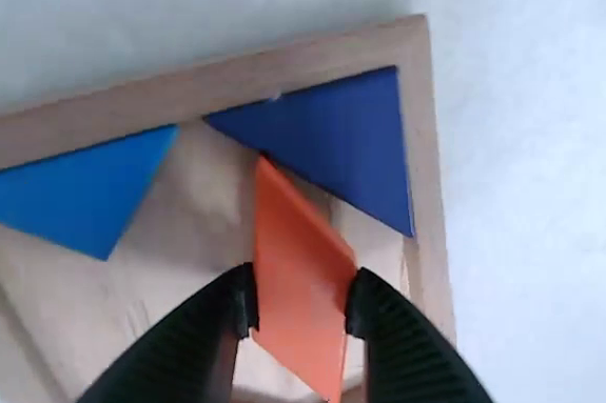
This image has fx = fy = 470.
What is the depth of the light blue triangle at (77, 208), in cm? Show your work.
True size ≈ 2.5 cm
Edge pixels: (63, 154), (90, 255)
Size in the image = √((90 − 63)² + (255 − 154)²) = 105 px
Depth = focal length × true size / size in the image = 470 × 2.5 / 105 = 11.2 cm
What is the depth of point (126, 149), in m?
0.11
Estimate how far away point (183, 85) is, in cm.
10.7
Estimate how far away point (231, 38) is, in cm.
11.1
